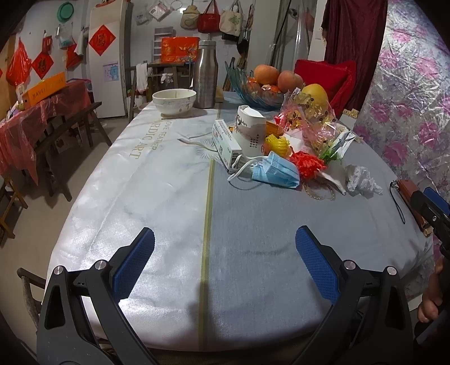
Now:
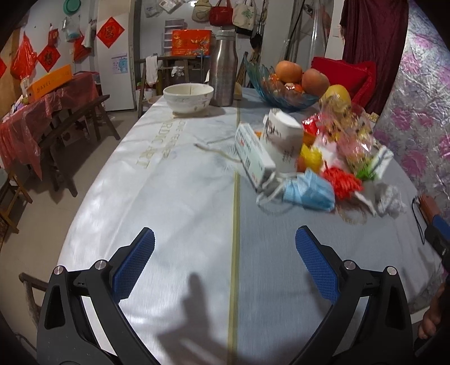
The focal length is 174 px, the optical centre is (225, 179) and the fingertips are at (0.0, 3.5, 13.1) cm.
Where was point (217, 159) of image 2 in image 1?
[197, 149]
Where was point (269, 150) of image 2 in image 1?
[238, 138]
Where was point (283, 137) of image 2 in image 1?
[249, 126]
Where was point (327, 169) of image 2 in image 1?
[294, 154]
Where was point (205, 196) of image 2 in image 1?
[185, 177]
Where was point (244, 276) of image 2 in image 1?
[214, 237]
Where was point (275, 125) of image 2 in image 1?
[242, 118]
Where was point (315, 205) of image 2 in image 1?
[281, 183]
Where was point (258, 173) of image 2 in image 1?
[228, 156]
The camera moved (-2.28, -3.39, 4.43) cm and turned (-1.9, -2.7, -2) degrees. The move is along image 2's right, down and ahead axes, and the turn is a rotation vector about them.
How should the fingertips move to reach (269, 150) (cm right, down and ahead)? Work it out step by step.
In image 1: (238, 138)
Lens distortion: too large to triangulate
Depth ~ 23.0 cm
Right of the camera ~ 6.0 cm
Down from the camera ~ -4.1 cm
From the fingertips = (right, down, depth) - fingertips = (6.0, -4.1, 23.0) - (0.0, 3.5, 13.1) = (6.0, -7.6, 9.9) cm
Is that point where the fingertips would close? no
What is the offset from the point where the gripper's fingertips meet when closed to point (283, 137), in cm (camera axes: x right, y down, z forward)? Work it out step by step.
In image 1: (249, 126)
Lens distortion: too large to triangulate
Depth ~ 20.7 cm
Right of the camera ~ 7.3 cm
Down from the camera ~ -5.3 cm
From the fingertips = (right, down, depth) - fingertips = (7.3, -5.3, 20.7) - (0.0, 3.5, 13.1) = (7.3, -8.8, 7.6) cm
Is that point where the fingertips would close? no
